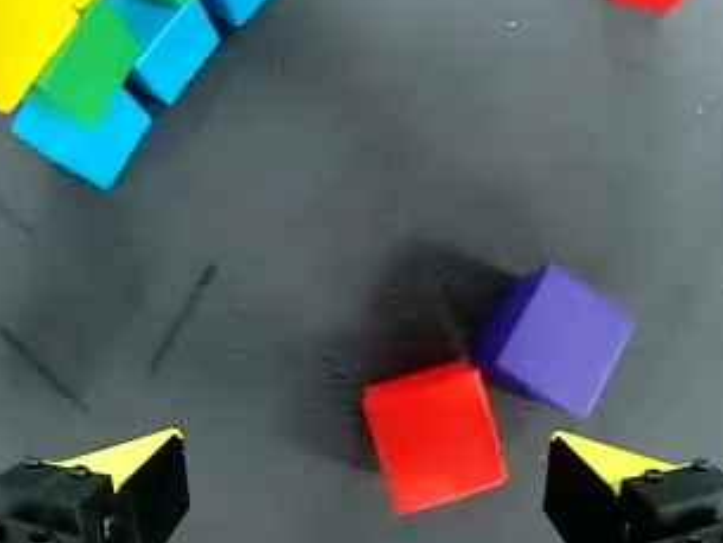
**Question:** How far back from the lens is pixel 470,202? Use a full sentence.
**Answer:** From the viewpoint of this photo, pixel 470,202 is 15.3 cm away.

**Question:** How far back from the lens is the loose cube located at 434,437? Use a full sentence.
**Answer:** From the viewpoint of this photo, the loose cube located at 434,437 is 11.6 cm away.

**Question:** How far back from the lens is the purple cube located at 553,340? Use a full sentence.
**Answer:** From the viewpoint of this photo, the purple cube located at 553,340 is 11.8 cm away.

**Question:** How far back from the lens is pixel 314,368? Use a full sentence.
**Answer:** From the viewpoint of this photo, pixel 314,368 is 14.8 cm away.

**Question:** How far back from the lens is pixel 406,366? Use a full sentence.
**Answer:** From the viewpoint of this photo, pixel 406,366 is 14.8 cm away.

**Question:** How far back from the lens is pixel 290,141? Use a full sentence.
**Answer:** From the viewpoint of this photo, pixel 290,141 is 15.5 cm away.

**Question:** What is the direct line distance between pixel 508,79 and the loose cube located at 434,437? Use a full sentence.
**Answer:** The estimated distance from the loose cube located at 434,437 to pixel 508,79 is 11.9 cm.

